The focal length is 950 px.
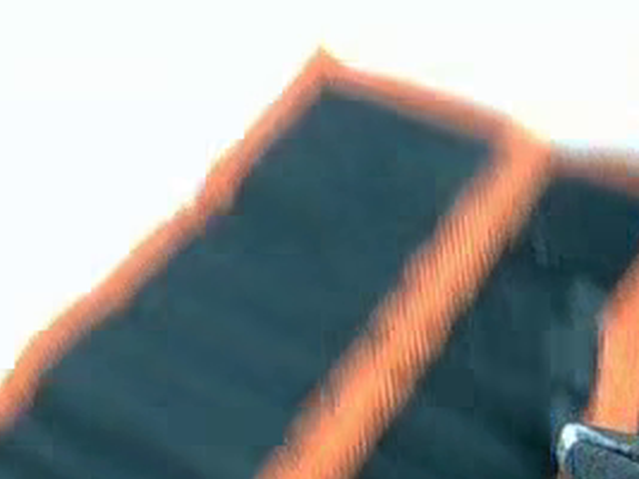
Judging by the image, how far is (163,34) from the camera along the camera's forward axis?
31.2cm

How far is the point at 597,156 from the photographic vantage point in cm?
25.7

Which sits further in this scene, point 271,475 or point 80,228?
point 80,228

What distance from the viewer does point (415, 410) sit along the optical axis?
0.649ft

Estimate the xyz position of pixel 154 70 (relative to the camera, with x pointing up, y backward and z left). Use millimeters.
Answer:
(52, -296, 52)

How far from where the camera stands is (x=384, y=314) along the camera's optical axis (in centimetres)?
21.6

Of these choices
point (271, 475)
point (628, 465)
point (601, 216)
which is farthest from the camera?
point (601, 216)

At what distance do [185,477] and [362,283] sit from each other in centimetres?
6.5

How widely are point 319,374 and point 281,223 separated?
0.05 metres

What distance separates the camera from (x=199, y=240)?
235 millimetres

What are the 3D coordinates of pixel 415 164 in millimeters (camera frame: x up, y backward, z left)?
(19, -255, -24)

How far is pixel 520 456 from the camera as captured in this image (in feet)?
0.63

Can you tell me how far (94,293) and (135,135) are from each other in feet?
0.21

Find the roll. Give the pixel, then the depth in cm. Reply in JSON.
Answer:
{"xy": [360, 417], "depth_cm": 19.5}

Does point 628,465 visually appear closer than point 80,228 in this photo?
Yes

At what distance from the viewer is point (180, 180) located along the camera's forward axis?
0.25 meters

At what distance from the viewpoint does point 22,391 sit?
19.9 centimetres

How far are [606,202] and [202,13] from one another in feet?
0.49
